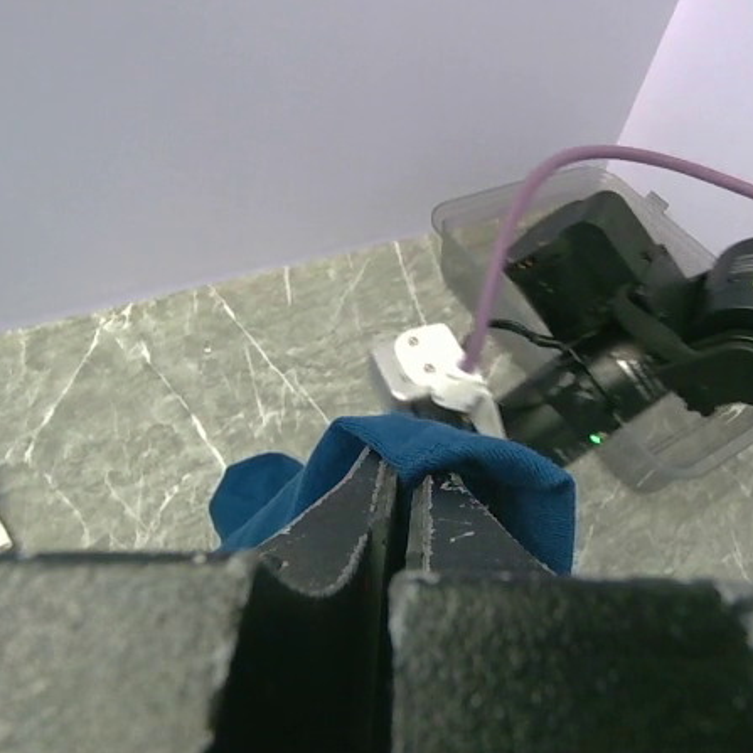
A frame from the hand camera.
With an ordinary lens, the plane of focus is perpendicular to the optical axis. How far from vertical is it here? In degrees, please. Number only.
51
